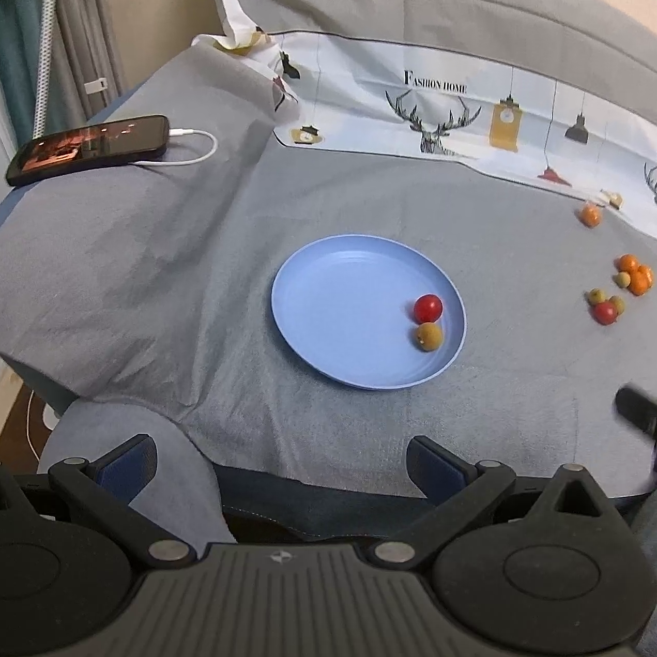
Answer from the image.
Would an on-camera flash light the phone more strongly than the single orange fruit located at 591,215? yes
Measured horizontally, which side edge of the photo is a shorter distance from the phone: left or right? left
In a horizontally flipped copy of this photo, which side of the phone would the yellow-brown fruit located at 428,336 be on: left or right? left
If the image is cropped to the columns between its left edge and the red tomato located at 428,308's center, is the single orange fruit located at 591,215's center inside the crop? no
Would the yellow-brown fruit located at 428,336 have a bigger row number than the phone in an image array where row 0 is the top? yes
